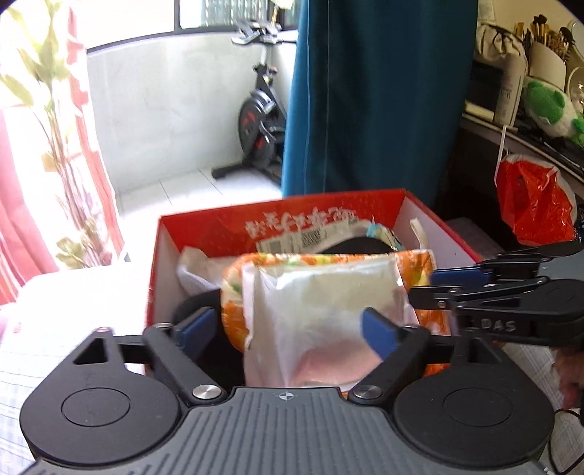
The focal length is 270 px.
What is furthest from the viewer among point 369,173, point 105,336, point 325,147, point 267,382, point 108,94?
point 108,94

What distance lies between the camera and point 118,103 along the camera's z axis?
1.288m

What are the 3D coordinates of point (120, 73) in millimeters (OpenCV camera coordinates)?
(-1020, -1055, 1178)

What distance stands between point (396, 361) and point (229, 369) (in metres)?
0.140

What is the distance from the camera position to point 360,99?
34.0 centimetres

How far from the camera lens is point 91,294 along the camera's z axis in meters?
0.332

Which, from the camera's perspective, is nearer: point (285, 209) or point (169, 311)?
point (169, 311)

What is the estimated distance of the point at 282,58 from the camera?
1.304 meters

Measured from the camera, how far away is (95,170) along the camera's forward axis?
0.647 metres

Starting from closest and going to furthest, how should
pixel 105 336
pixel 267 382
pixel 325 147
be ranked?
pixel 105 336 → pixel 267 382 → pixel 325 147

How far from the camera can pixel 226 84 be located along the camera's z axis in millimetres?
1601

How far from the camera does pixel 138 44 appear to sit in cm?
112.9

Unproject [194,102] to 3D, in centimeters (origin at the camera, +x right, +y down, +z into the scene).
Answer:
(-62.4, -97.3, 157.3)

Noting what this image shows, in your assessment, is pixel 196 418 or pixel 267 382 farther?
pixel 267 382

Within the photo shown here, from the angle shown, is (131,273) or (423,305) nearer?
(423,305)

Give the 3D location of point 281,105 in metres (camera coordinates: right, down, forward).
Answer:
(-0.034, -0.779, 1.356)

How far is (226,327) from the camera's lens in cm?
19.5

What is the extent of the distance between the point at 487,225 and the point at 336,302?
562mm

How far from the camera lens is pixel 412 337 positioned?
0.292 ft

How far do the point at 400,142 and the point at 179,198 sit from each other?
57.34 inches

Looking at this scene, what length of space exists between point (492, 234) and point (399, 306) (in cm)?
50.2

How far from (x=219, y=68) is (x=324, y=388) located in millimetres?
1966

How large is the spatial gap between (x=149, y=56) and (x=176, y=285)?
1.733 metres
